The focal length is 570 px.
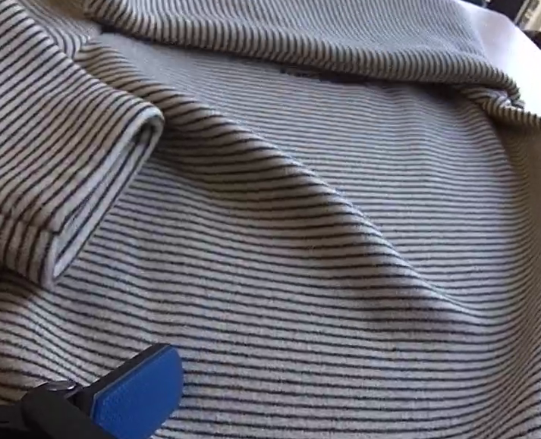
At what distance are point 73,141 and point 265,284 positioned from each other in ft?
0.26

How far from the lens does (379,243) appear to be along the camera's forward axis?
0.651 ft

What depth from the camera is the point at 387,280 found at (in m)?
0.19

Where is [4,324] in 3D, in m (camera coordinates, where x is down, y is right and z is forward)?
(0.029, -0.075, 0.145)

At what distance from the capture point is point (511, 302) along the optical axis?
21.8cm

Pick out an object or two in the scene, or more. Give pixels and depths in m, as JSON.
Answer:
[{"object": "striped sweater", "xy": [344, 231], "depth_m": 0.200}]

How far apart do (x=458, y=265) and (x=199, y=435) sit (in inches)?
5.10

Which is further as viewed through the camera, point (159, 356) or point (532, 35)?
point (532, 35)

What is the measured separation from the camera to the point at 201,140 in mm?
213

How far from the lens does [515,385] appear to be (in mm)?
176

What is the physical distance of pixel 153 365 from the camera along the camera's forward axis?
128mm

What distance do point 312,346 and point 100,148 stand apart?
9.1cm

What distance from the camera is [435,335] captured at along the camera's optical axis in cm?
19.2

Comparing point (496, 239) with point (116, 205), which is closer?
point (116, 205)

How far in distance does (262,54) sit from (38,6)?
0.12 m

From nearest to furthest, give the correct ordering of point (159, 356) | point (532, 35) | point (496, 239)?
point (159, 356)
point (496, 239)
point (532, 35)

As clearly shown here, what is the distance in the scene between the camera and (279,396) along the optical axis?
0.16 metres

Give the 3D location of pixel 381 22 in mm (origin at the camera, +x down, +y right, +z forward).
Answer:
(-124, 67, 336)
